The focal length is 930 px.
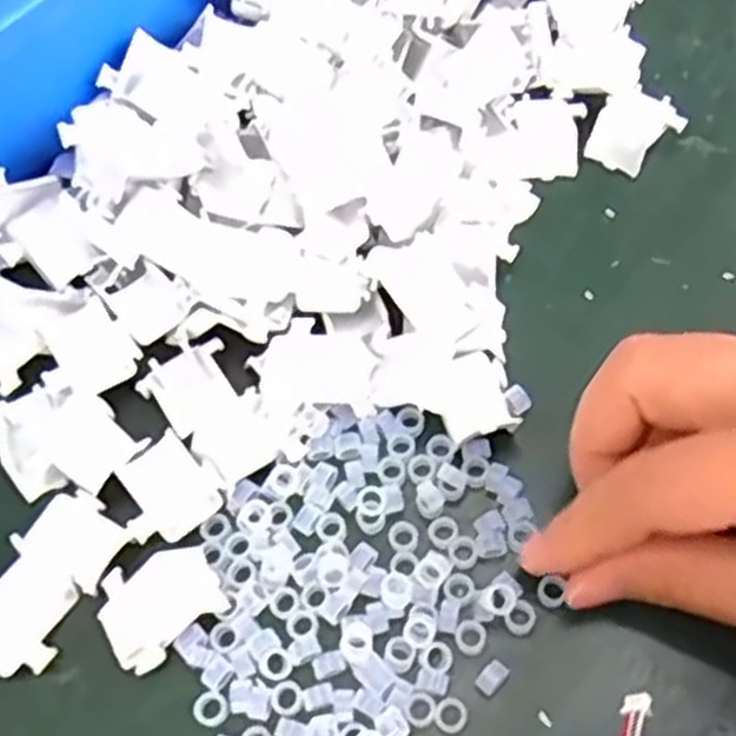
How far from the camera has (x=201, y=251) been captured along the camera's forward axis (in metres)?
0.31

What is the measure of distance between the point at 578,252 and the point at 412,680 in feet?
0.51

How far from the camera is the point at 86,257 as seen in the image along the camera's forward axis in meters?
0.32

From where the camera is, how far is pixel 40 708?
0.885 feet

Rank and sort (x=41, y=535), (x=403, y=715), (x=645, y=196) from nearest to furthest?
(x=403, y=715) → (x=41, y=535) → (x=645, y=196)

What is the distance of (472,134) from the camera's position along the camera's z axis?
32.8 centimetres

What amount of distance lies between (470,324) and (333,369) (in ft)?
0.15

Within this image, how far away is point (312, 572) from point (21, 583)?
0.09 meters

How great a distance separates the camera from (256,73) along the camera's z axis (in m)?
0.32

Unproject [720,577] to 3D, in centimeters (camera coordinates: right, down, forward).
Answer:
(8.9, 5.3, 23.1)

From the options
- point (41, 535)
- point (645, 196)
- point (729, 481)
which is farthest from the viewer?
point (645, 196)

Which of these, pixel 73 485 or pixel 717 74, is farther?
pixel 717 74

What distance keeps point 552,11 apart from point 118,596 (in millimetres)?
258

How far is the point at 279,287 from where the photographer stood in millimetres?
303

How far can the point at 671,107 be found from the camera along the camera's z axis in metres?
0.34

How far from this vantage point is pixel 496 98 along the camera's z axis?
0.34 meters

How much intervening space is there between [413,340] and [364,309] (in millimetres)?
20

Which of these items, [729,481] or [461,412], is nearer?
[729,481]

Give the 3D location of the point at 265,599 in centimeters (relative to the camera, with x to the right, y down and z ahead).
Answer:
(-2.9, 6.7, 27.3)

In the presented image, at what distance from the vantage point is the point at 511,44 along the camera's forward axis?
0.34 metres

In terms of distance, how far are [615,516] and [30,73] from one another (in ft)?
0.78

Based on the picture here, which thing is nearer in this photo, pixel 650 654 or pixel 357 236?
pixel 650 654

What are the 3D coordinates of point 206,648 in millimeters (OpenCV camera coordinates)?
(-45, 79, 267)
